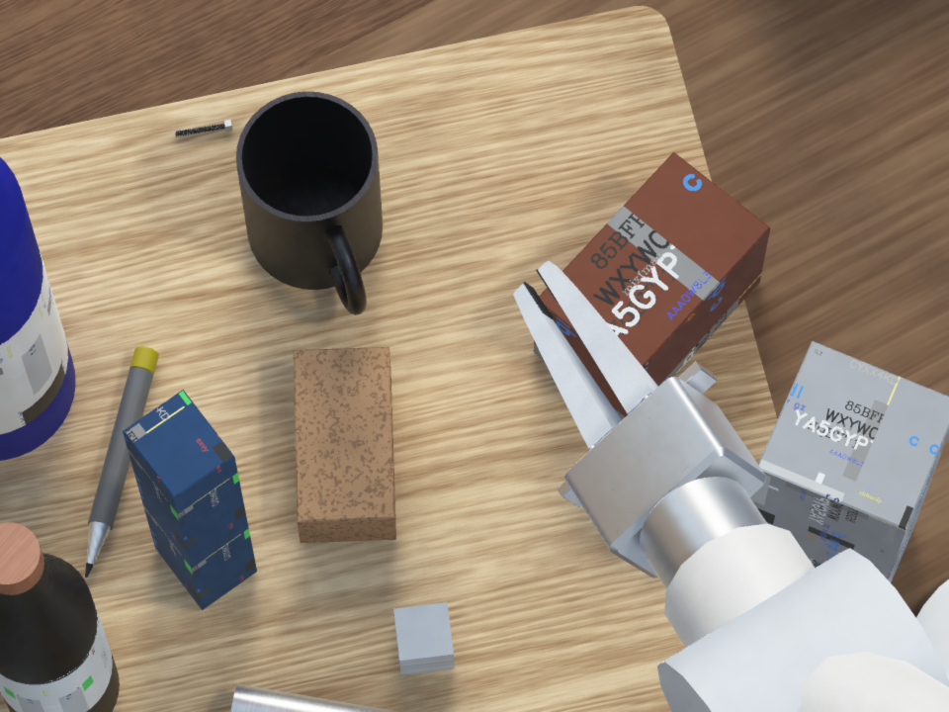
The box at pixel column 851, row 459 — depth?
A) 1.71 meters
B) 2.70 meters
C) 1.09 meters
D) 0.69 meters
A) 1.71 meters
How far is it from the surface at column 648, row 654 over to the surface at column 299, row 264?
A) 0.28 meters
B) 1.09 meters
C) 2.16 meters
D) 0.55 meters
A) 0.28 meters
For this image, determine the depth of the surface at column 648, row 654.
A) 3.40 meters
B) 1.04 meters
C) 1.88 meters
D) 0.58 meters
C) 1.88 meters
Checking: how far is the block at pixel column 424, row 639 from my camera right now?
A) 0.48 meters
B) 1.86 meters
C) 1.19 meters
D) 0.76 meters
B) 1.86 meters
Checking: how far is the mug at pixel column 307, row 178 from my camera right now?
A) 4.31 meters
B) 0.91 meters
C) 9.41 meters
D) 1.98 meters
D) 1.98 meters
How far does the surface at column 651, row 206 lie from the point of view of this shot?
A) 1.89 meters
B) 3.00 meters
A) 1.89 meters
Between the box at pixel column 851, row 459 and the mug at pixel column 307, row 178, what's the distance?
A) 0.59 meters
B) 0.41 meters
B) 0.41 meters
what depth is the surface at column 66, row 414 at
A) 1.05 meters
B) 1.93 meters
B) 1.93 meters
